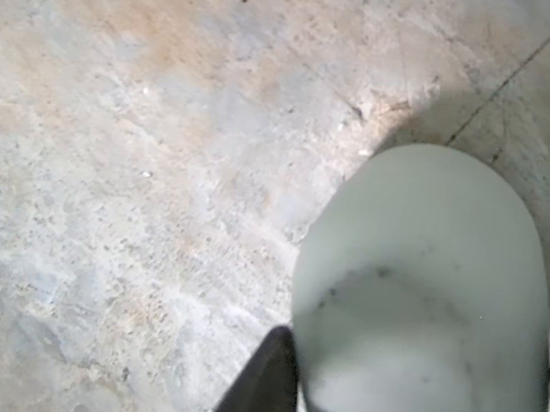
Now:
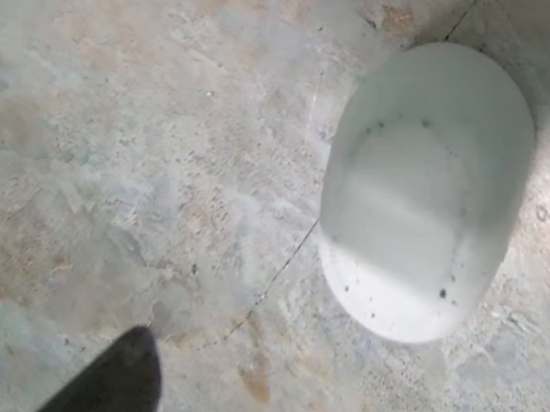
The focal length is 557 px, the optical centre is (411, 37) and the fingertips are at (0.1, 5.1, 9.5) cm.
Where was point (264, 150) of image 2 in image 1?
[215, 246]
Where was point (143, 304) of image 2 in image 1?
[62, 405]
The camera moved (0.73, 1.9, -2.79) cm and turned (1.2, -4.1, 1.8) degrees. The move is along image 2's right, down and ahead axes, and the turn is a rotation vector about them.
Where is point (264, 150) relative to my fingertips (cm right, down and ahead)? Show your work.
Same point in image 1: (215, 246)
Lens distortion: small
Corrected for the turn = (215, 246) rotated by (-1.2, 4.1, -1.8) degrees = (264, 260)
Disparity in y = 260 - 150 = 110 px
Pixels from centre = 260 - 37 = 223 px
Depth = (focal length · move down - pixels from centre · move ahead) / disparity = (557 · 1.9 - 223 · (-2.79)) / 110 = (1058.3 - (-622.17)) / 110 = 1680.47 / 110 = 15.3 cm
Right of the camera ≈ -4.1 cm
Down from the camera ≈ 2.9 cm
From the fingertips = (right, down, depth) - fingertips = (-4.1, 2.9, 15.3) - (0.1, 5.1, 9.5) = (-4.2, -2.2, 5.8) cm
Between the fingers? no
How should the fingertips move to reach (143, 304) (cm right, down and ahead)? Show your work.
Same point in image 1: (62, 405)
Lens distortion: small
Corrected for the turn = (62, 405) rotated by (-1.2, 4.1, -1.8) degrees = (122, 417)
Disparity in y = 417 - 304 = 113 px
Pixels from centre = 417 - 37 = 380 px
Depth = (focal length · move down - pixels from centre · move ahead) / disparity = (557 · 1.9 - 380 · (-2.79)) / 113 = (1058.3 - (-1060.2)) / 113 = 2118.5 / 113 = 18.7 cm
Right of the camera ≈ -9.1 cm
Down from the camera ≈ 8.4 cm
From the fingertips = (right, down, depth) - fingertips = (-9.1, 8.4, 18.7) - (0.1, 5.1, 9.5) = (-9.2, 3.3, 9.2) cm
Between the fingers? no
